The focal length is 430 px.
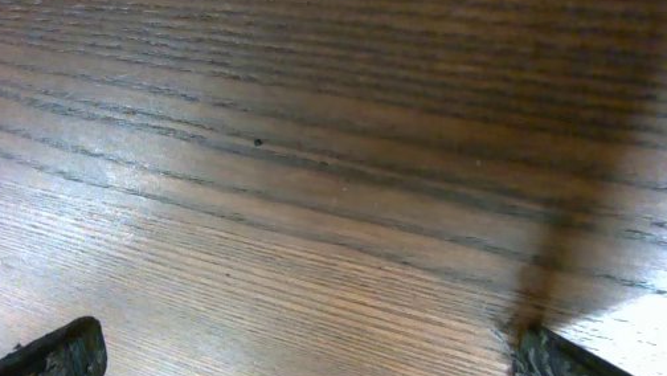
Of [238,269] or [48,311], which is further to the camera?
[48,311]

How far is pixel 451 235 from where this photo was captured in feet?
0.304

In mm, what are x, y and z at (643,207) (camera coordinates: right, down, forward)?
(55, 3, 78)

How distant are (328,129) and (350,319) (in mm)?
53

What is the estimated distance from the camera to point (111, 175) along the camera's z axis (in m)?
0.117

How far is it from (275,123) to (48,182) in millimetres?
84

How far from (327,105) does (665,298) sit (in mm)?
75

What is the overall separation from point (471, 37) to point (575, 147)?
2.6 centimetres

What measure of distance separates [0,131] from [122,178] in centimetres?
4.5

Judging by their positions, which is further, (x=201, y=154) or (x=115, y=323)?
(x=115, y=323)

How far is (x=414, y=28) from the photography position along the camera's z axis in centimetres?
7.6

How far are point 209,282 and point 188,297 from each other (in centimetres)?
1.2

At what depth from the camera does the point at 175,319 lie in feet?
0.455

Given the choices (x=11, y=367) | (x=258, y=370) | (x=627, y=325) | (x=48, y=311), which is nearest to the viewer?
(x=11, y=367)

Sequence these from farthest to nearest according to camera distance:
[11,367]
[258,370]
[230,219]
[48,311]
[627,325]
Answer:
[48,311]
[258,370]
[230,219]
[627,325]
[11,367]

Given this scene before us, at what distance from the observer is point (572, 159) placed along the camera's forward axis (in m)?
0.078

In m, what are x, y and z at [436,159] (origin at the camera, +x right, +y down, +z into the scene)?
(0.020, -0.006, 0.086)

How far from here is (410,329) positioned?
0.108m

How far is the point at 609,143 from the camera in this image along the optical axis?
0.075 m

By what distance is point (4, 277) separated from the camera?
0.164m

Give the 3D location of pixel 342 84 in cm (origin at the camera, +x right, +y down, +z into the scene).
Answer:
(0.2, -2.0, 8.5)

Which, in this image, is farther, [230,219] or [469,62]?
[230,219]

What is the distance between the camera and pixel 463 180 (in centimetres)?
8.6
